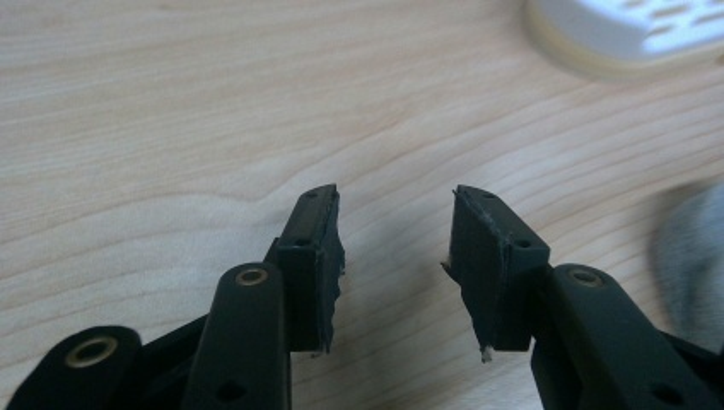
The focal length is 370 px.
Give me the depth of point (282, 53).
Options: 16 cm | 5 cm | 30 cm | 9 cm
16 cm
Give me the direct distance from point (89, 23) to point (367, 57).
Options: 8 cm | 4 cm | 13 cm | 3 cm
13 cm
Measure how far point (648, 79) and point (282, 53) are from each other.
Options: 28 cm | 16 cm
16 cm
